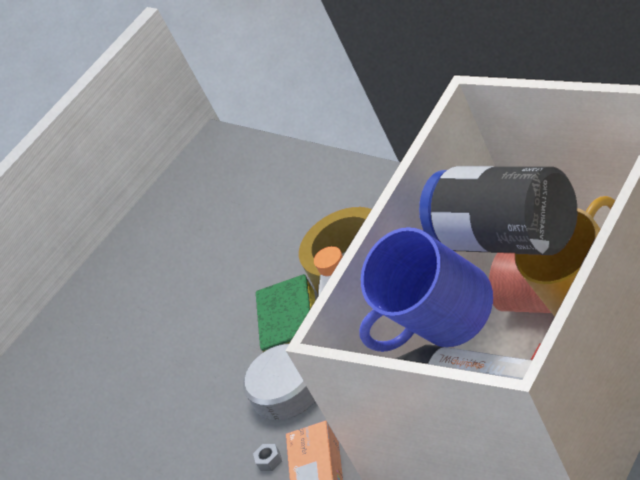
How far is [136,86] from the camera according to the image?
2274 millimetres

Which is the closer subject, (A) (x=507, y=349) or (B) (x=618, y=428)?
(B) (x=618, y=428)

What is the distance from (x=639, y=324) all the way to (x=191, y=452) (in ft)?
1.753

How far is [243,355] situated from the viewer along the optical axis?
6.676 ft

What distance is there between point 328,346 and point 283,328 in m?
0.279

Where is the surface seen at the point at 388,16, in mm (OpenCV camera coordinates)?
(94, -305, 2453)

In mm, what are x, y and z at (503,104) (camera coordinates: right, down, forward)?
(190, -140, 1860)

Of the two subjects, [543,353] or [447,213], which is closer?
[543,353]

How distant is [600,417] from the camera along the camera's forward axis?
1.651 metres

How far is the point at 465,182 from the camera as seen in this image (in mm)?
1734

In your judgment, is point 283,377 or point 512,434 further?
point 283,377

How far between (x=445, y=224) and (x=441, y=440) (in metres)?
0.214

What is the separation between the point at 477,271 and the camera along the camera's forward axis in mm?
1691

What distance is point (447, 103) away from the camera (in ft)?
6.082

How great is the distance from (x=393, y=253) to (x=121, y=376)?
52.2 cm

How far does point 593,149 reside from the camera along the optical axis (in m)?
1.846

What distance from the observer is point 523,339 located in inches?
74.15
